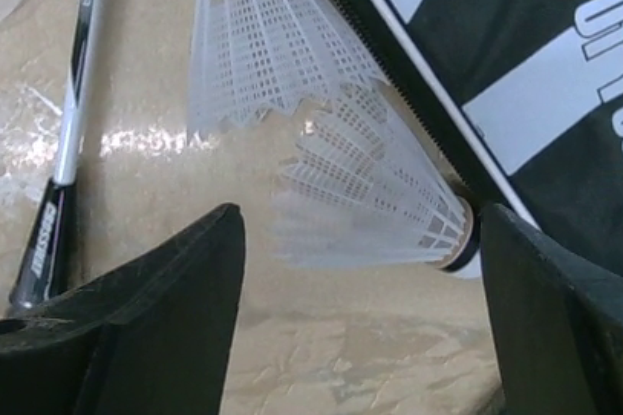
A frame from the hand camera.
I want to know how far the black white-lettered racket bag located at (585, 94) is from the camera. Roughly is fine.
186 millimetres, roughly.
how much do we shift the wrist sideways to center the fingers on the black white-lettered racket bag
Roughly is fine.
About 69 millimetres right, I think.
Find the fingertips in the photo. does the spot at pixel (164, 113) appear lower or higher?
In the photo, the spot at pixel (164, 113) appears higher than the fingertips.
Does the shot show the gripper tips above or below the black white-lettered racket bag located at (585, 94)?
The gripper tips appear below the black white-lettered racket bag located at (585, 94) in the shot.
